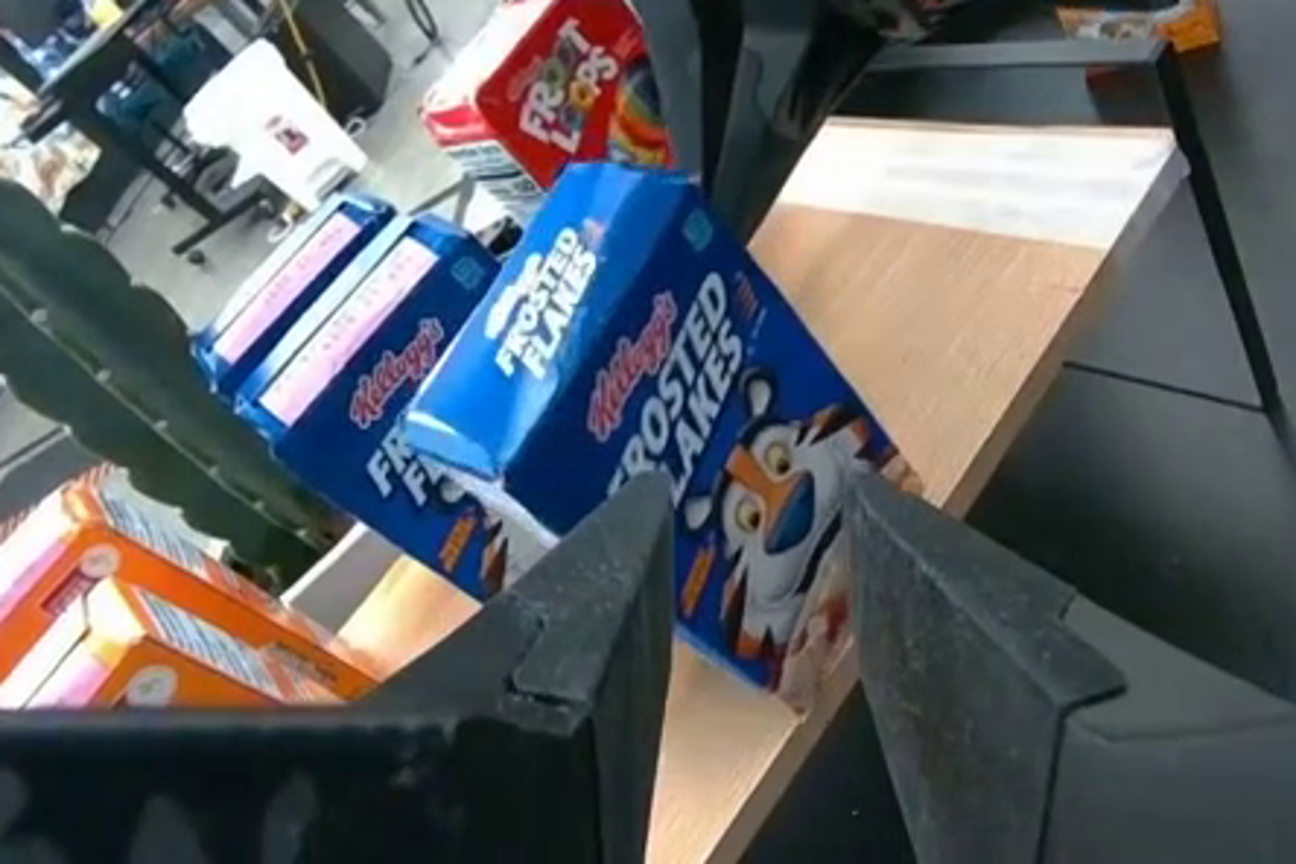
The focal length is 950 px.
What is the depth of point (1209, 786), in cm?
4.4
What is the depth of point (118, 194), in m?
4.796
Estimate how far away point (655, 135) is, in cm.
34.1
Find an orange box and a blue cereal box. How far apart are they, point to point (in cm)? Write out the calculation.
Orange box: pixel (91, 538), depth ≈ 25.8 cm
Blue cereal box: pixel (310, 255), depth ≈ 28.0 cm
Difference in the image plane ≈ 9.5 cm
Depth difference = 28.0 - 25.8 = 2.2 cm
Distance = √(difference in the image plane² + depth difference²) = √(9.5² + 2.2²) = 9.8 cm
